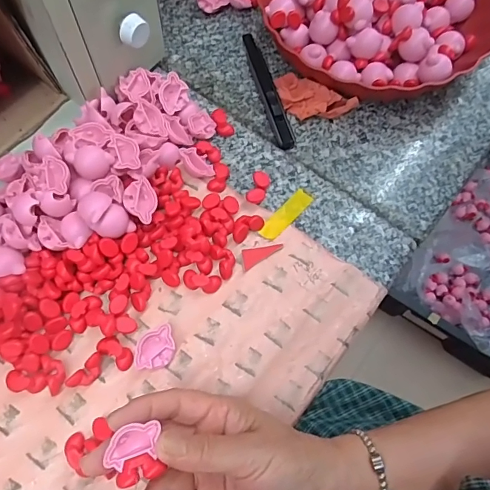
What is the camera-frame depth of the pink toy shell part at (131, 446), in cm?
26.8
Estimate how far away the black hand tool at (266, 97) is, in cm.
44.9
